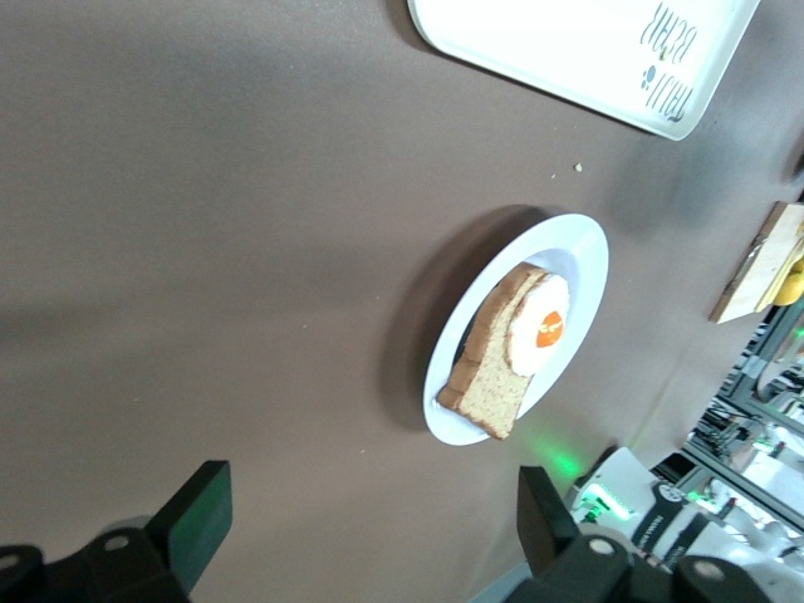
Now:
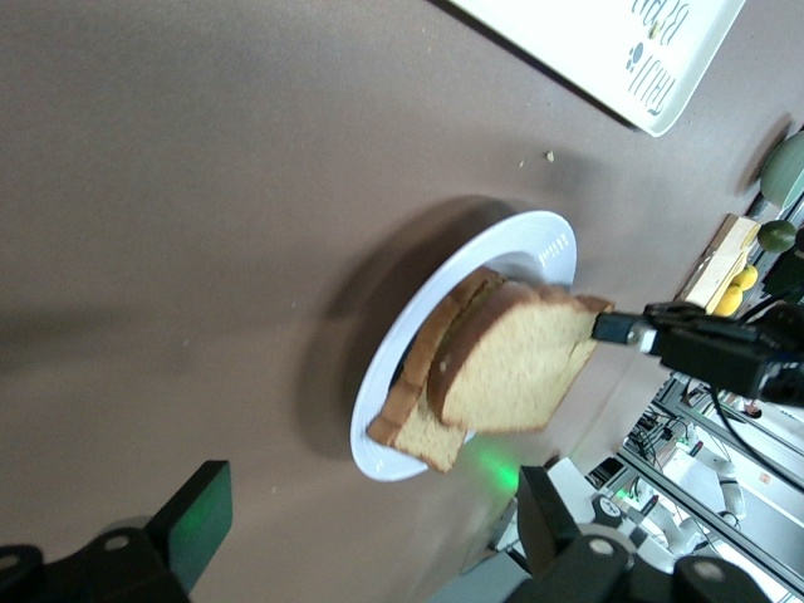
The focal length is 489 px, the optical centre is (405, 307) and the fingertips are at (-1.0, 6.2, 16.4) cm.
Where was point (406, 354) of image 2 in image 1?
[466, 336]
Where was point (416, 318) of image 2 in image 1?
[471, 306]
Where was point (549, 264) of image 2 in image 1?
[583, 258]
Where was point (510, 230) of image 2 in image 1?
[546, 231]
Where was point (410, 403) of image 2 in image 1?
[470, 376]
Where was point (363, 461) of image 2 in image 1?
[434, 424]
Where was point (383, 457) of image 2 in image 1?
[450, 422]
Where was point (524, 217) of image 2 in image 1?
[557, 220]
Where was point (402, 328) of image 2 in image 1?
[460, 314]
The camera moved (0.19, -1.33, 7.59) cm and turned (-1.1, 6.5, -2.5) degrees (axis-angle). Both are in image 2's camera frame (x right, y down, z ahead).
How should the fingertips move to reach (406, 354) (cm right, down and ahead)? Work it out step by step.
Match in image 1: (466, 336)
Lens distortion: small
Without the rotation = (466, 336) rotated by (1.1, -6.5, 2.5) degrees = (409, 328)
Disparity in y = 328 − 354 = -26 px
Pixels from centre = 328 − 307 = 21 px
Depth = (focal length × move down − pixels from centre × move ahead) / disparity = (489 × (-1.33) − 21 × 7.59) / (-26) = (-650.37 − 159.39) / (-26) = -809.76 / (-26) = 31.1 cm
Right of the camera = (x − centre x) × depth / focal length = (406 − 405) × 31.1 / 489 = 0.1 cm
Down from the camera = (y − centre y) × depth / focal length = (354 − 307) × 31.1 / 489 = 3.0 cm
Offset = (right, down, depth) − fingertips = (0.1, 3.0, 31.1) − (-1.0, 6.2, 16.4) = (1.1, -3.2, 14.7) cm
If I closed now, would that point be between the fingertips? no
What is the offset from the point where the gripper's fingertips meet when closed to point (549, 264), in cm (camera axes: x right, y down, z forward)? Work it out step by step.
Match in image 1: (583, 258)
Lens distortion: small
Without the rotation = (583, 258) rotated by (1.1, -6.5, 2.5) degrees = (525, 257)
Disparity in x = 525 − 549 = -24 px
Pixels from centre = 525 − 405 = 120 px
Depth = (focal length × move right − pixels from centre × move ahead) / disparity = (489 × 0.19 − 120 × 7.59) / (-24) = (92.91 − 910.8) / (-24) = -817.89 / (-24) = 34.1 cm
Right of the camera = (x − centre x) × depth / focal length = (549 − 405) × 34.1 / 489 = 10.0 cm
Down from the camera = (y − centre y) × depth / focal length = (264 − 307) × 34.1 / 489 = -3.0 cm
Offset = (right, down, depth) − fingertips = (10.0, -3.0, 34.1) − (-1.0, 6.2, 16.4) = (11.0, -9.2, 17.7) cm
If I closed now, would that point be between the fingertips? no
